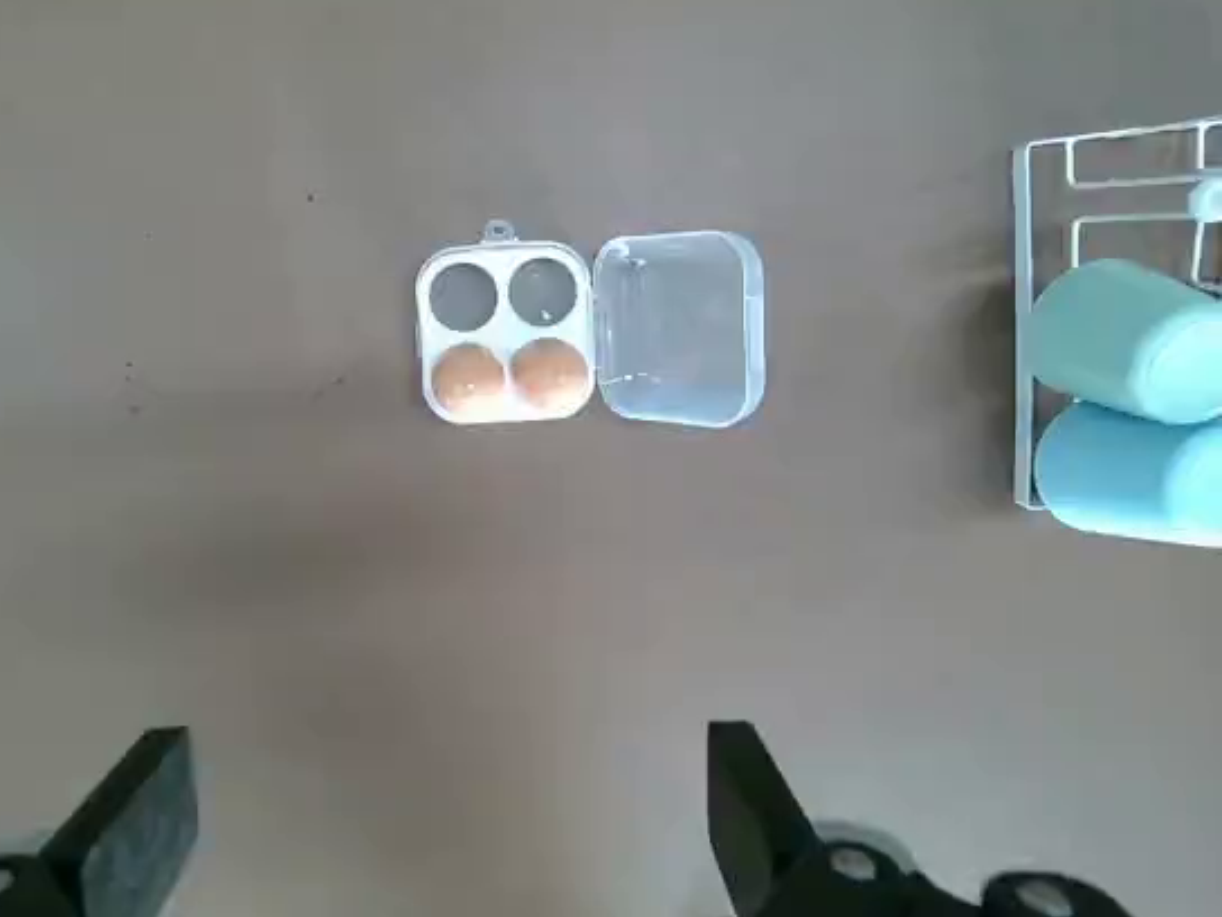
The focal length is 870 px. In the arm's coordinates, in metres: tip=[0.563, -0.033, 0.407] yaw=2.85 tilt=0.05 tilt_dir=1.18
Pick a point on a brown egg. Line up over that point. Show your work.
Brown egg: pixel (551, 369)
Spot straight below the gripper: (496, 415)
Error right in the image ≈ 0.032 m
Error up in the image ≈ 0.026 m
Image right, in the arm's axes = (cos(yaw), sin(yaw)) = (cos(2.85), sin(2.85)) = (-0.958, 0.287)
Image up, in the arm's axes = (-sin(yaw), cos(yaw)) = (-0.287, -0.958)
Move = error right × image right + error up × image up = 0.032 × (-0.958, 0.287) + 0.026 × (-0.287, -0.958) = (-0.038, -0.016) m
Goal = tip + move = (0.563, -0.033) + (-0.038, -0.016) = (0.525, -0.049) m
Length of the move = √((-0.038)² + (-0.016)²) = 0.041 m
Already lined up (within 0.02 m)? 0.041 ≥ 0.02, so no
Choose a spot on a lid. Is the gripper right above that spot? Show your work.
Lid: pixel (679, 351)
Spot straight below the gripper: (496, 415)
Error right in the image ≈ 0.105 m
Error up in the image ≈ 0.036 m
Image right, in the arm's axes = (cos(yaw), sin(yaw)) = (cos(2.85), sin(2.85)) = (-0.958, 0.287)
Image up, in the arm's axes = (-sin(yaw), cos(yaw)) = (-0.287, -0.958)
Move = error right × image right + error up × image up = 0.105 × (-0.958, 0.287) + 0.036 × (-0.287, -0.958) = (-0.111, -0.004) m
Goal = tip + move = (0.563, -0.033) + (-0.111, -0.004) = (0.452, -0.037) m
Length of the move = √((-0.111)² + (-0.004)²) = 0.111 m
Lined up (within 0.02 m)? 0.111 ≥ 0.02, so no
